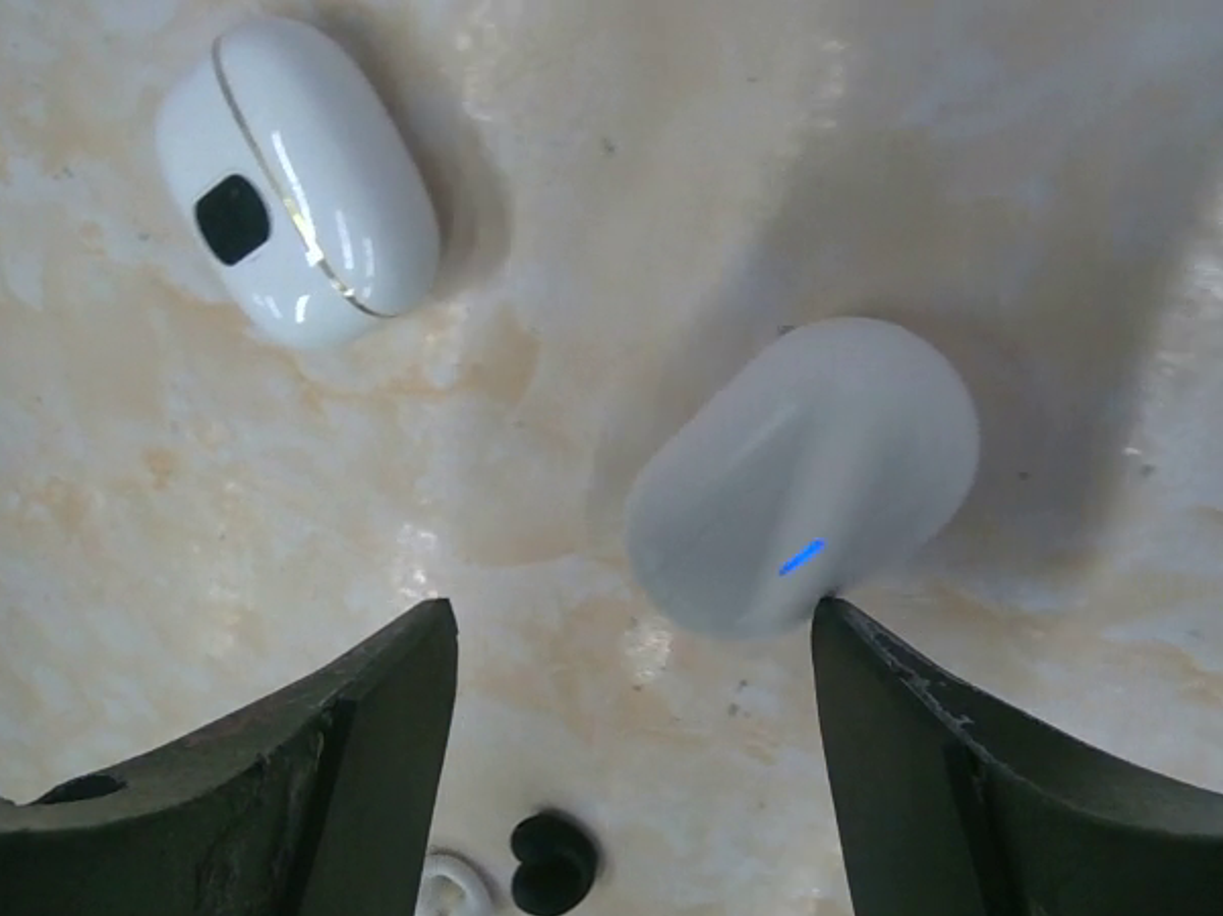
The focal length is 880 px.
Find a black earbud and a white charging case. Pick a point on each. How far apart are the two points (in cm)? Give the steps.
Black earbud: pixel (552, 843), depth ≈ 22.5 cm
White charging case: pixel (287, 167), depth ≈ 14.4 cm
Difference in the image plane ≈ 14.7 cm
Depth difference = 22.5 - 14.4 = 8.1 cm
Total distance = √(difference in the image plane² + depth difference²) = √(14.7² + 8.1²) = 16.8 cm
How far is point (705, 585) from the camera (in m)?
0.150
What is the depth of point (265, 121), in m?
0.143
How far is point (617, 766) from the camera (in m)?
0.212
